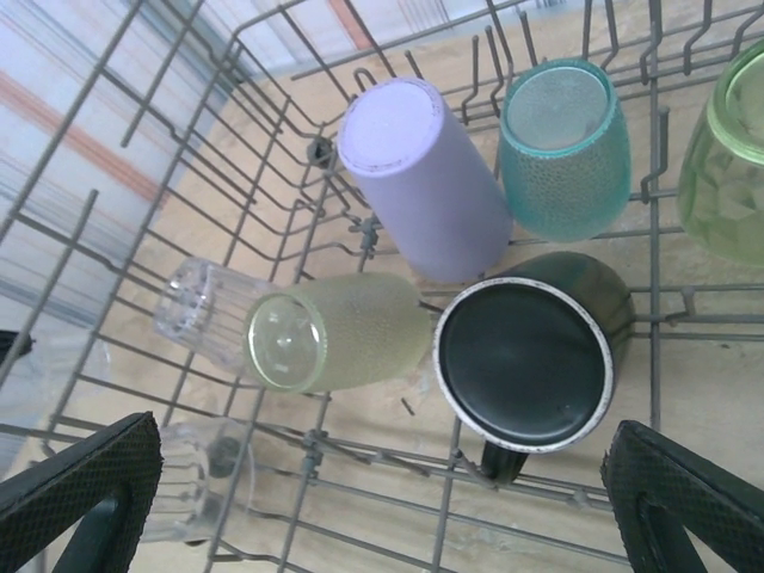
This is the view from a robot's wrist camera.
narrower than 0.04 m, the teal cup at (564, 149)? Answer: No
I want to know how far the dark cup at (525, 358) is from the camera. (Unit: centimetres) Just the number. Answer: 20.7
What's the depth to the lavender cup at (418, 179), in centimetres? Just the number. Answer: 24.1
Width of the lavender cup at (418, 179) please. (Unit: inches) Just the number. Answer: 2.6
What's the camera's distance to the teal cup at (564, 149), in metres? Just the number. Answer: 0.227
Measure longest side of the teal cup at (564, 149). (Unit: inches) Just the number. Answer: 4.2
